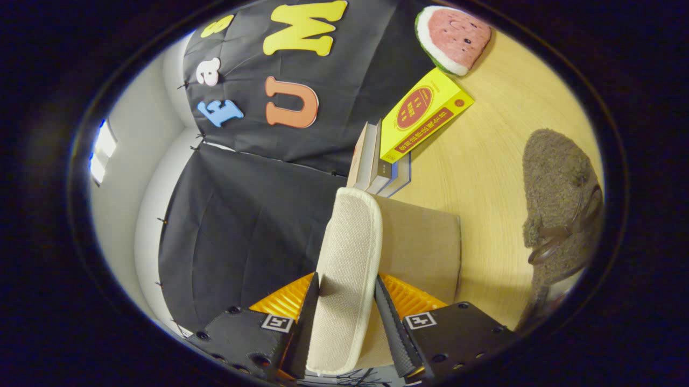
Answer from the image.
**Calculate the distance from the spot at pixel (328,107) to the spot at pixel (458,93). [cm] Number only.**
62.3

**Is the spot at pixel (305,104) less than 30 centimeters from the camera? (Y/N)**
N

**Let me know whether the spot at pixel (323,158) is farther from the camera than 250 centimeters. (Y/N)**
N

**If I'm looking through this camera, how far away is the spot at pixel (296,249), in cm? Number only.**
95.3

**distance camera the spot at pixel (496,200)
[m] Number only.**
0.164

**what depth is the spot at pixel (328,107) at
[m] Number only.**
0.692

